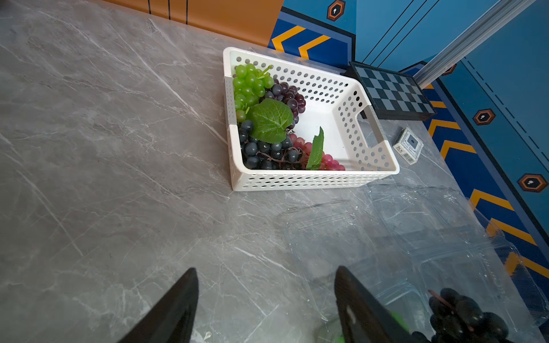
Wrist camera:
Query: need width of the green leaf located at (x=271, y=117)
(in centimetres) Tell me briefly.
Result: Looks like 6.2 cm.
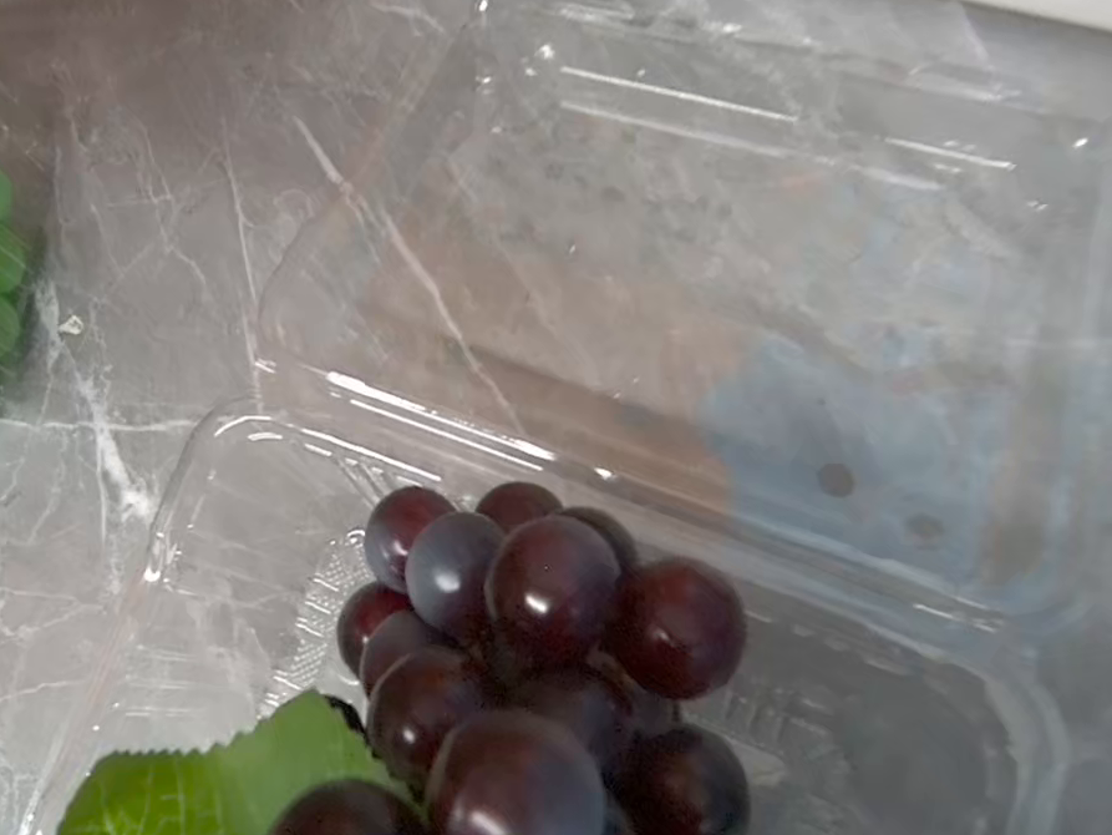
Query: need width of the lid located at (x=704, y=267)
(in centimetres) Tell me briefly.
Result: Looks like 12.2 cm.
